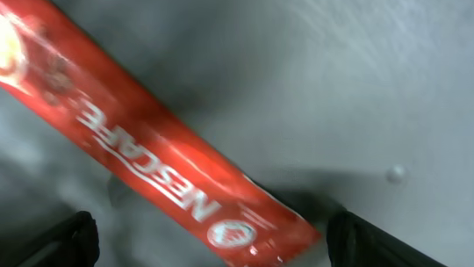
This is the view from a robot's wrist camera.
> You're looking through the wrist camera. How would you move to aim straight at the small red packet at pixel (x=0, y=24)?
56 millimeters left; 64 millimeters up
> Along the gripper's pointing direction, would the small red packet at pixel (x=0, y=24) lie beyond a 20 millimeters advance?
no
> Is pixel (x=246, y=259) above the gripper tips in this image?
no
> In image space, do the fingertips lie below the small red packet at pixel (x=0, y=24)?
yes
